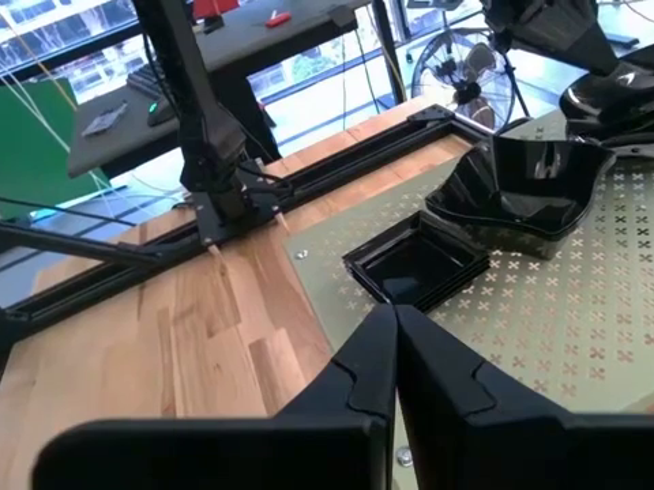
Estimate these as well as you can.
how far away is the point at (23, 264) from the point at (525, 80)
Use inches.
It's about 138.1 inches.
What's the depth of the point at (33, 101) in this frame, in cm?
About 289.6 centimetres.
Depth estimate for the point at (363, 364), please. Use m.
0.072 metres, roughly.
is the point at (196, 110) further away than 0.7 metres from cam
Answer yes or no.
no
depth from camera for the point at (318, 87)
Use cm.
About 358.3 centimetres.
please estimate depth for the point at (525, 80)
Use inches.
It's roughly 108.9 inches from the lens.
